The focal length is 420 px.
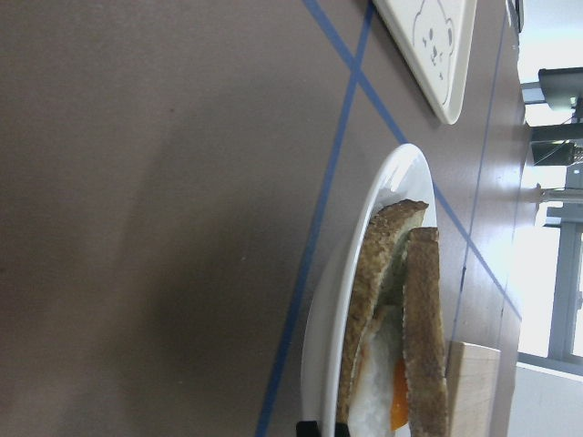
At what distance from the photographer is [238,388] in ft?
0.79

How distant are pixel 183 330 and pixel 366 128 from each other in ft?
0.74

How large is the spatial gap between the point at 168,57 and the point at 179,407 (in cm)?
16.2

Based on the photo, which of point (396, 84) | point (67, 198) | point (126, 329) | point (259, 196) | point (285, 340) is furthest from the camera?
point (396, 84)

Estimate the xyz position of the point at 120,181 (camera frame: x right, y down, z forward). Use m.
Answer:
(-0.067, -0.015, 0.167)

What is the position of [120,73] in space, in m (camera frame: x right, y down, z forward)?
(-0.066, -0.057, 0.163)

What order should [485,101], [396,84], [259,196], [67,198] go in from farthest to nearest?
[485,101]
[396,84]
[259,196]
[67,198]

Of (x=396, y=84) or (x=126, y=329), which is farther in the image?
(x=396, y=84)

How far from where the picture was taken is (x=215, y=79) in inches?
8.04

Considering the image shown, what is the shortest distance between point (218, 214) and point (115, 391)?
0.297ft

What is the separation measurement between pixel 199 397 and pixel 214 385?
0.42 inches

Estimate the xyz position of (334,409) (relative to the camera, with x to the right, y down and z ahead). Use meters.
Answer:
(0.017, 0.076, 0.169)

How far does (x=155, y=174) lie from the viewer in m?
0.18

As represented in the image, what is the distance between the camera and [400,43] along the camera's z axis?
378mm

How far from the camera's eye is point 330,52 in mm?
290

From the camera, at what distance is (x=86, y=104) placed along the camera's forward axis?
0.15 m

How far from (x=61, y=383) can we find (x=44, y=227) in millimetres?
58

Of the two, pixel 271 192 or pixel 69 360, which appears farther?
pixel 271 192

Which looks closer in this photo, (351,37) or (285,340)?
(285,340)

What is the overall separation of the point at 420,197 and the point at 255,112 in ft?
0.45

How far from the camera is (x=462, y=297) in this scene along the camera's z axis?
0.70 metres

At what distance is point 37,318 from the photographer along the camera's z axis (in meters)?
0.15

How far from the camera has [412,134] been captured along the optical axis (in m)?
0.44
